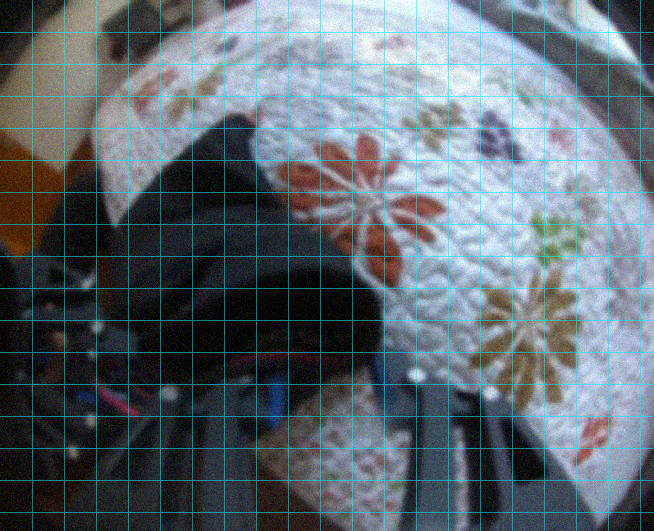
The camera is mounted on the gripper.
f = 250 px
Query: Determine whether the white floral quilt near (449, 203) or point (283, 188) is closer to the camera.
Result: white floral quilt near (449, 203)
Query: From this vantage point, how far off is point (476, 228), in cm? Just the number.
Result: 19.3
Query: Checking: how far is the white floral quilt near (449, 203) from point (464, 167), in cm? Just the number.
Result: 5.2
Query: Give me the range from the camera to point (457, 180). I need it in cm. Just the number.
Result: 21.0
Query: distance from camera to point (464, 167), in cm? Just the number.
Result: 21.2
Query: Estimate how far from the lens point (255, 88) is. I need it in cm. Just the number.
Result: 30.5
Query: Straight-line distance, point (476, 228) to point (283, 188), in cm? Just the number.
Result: 19.0
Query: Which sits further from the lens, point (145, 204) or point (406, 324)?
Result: point (145, 204)
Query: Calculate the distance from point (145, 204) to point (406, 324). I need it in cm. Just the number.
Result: 30.0
